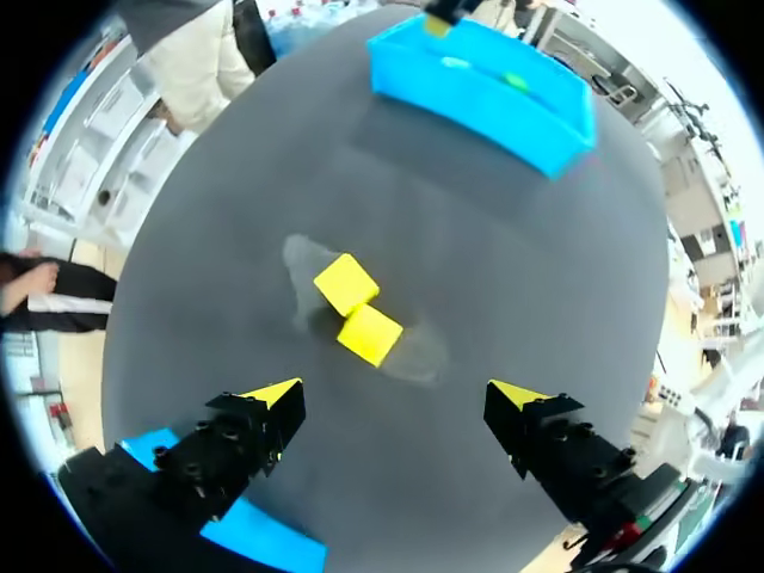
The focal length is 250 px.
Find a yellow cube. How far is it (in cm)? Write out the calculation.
Pixel: (346, 285)
Edges: (329, 266), (361, 303)
Span in the image = sqrt((361 - 329)^2 + (303 - 266)^2) = 49 px
Real span: about 3.3 cm
Distance = focal length * real span / span in the image = 250 * 3.3 / 49 = 16.8 cm
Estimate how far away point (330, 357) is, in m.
0.183
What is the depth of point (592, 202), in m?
0.220
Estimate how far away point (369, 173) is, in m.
0.205
